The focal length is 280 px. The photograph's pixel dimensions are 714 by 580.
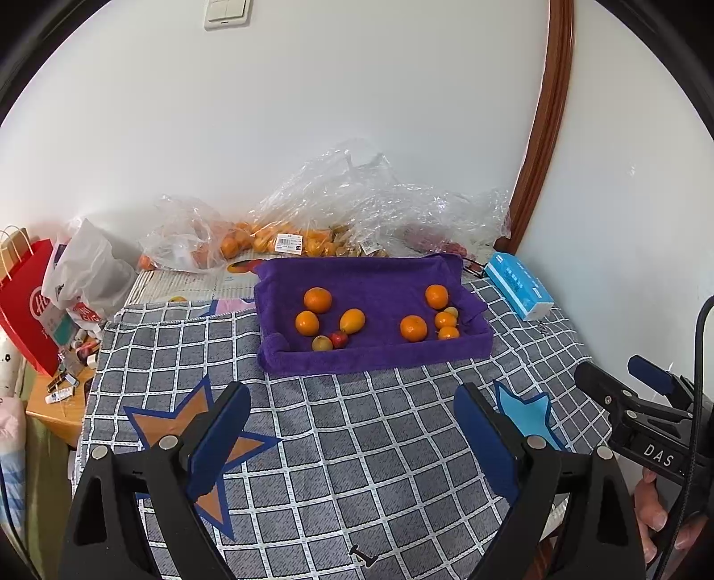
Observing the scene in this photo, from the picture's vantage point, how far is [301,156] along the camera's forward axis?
19.12 inches

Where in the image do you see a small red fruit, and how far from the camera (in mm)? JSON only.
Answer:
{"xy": [338, 340], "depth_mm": 357}

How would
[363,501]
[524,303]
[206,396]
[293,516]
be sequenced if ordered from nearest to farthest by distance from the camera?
[293,516]
[363,501]
[206,396]
[524,303]

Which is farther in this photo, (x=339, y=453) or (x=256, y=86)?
(x=256, y=86)

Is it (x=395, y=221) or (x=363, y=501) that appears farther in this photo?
(x=395, y=221)

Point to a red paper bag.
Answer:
(26, 303)

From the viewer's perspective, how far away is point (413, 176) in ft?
1.870

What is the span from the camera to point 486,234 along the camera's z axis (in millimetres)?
611

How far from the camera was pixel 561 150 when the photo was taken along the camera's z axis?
0.475 meters

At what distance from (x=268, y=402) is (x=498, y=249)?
0.783 metres

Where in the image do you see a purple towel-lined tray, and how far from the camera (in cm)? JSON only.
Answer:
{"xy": [379, 356], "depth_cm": 34.1}

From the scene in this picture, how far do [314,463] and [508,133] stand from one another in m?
0.811

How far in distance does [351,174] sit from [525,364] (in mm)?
464

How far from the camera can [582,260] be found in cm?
49.8

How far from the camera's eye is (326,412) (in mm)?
300

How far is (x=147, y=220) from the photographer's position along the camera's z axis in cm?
46.9

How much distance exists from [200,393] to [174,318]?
146 mm

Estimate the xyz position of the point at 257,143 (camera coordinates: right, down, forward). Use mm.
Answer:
(-183, -326, 444)

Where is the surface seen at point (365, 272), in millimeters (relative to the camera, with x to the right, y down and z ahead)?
(26, -67, 494)

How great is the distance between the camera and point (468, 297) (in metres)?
0.445
